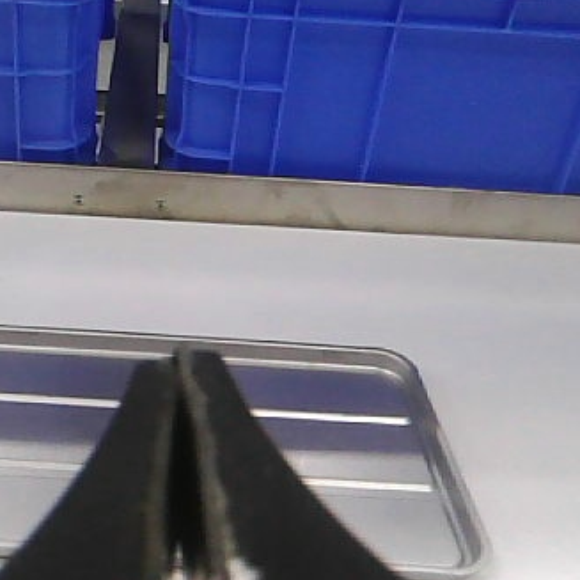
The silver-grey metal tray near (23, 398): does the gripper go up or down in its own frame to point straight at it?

down

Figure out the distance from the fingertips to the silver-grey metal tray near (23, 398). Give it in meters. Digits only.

0.317

